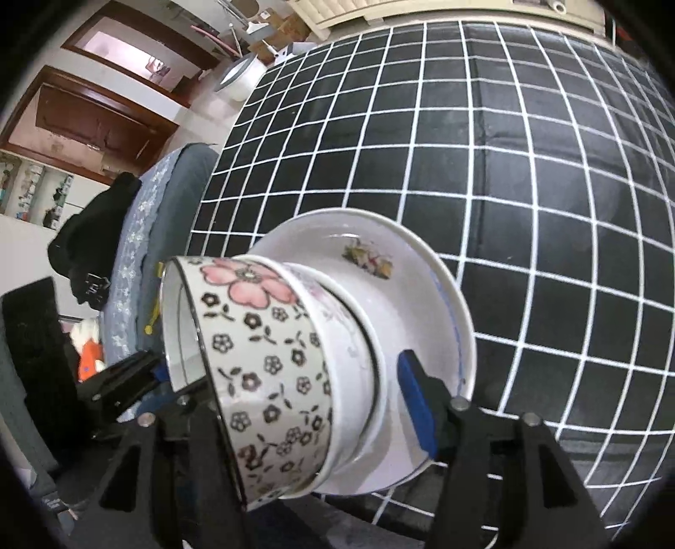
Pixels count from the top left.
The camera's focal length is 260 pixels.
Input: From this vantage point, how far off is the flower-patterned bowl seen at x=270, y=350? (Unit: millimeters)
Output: 69 mm.
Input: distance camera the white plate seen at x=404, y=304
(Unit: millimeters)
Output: 136 mm.
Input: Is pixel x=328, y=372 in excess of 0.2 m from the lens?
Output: Nope.
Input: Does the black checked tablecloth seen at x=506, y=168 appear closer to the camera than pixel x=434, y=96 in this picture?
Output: Yep.
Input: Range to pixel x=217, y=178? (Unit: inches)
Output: 12.9 in.
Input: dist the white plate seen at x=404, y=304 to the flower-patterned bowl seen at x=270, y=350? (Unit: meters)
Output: 0.087 m.
